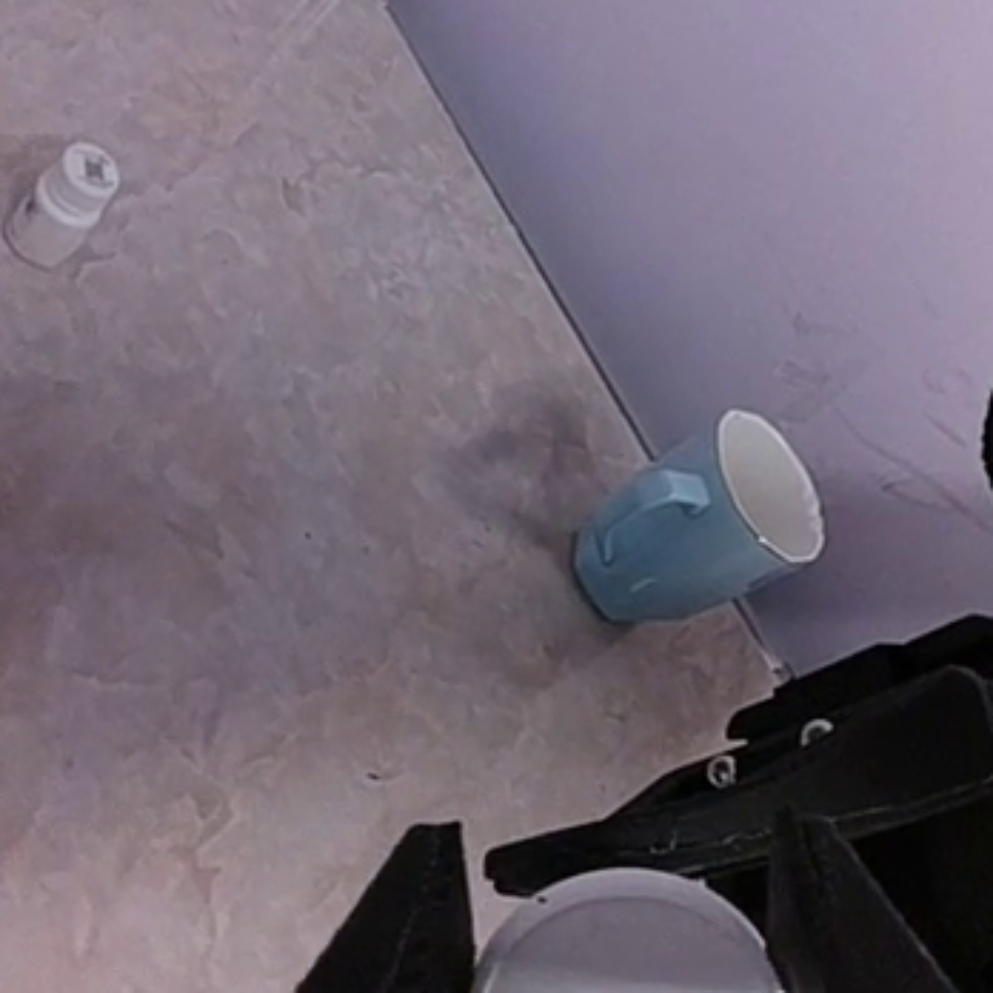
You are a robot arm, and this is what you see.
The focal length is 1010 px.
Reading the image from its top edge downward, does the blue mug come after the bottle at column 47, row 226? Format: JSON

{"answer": "yes"}

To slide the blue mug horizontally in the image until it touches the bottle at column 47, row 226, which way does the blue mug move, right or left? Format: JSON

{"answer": "left"}

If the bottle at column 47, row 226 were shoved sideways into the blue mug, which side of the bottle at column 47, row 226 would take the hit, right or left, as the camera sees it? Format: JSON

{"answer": "right"}

